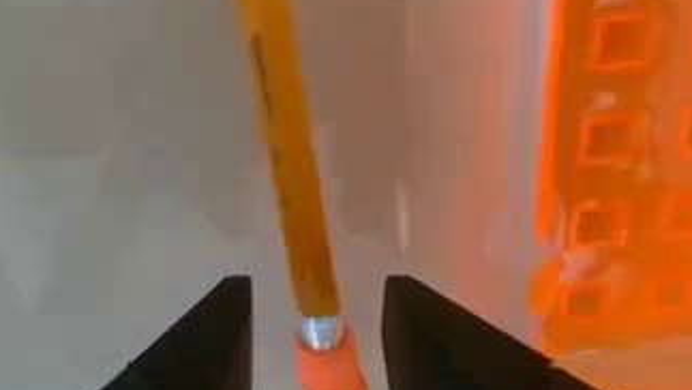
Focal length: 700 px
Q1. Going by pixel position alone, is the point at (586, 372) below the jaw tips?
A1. Yes

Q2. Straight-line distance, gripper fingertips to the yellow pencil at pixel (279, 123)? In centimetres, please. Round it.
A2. Around 3 cm

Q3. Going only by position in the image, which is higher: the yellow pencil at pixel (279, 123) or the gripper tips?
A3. The yellow pencil at pixel (279, 123)

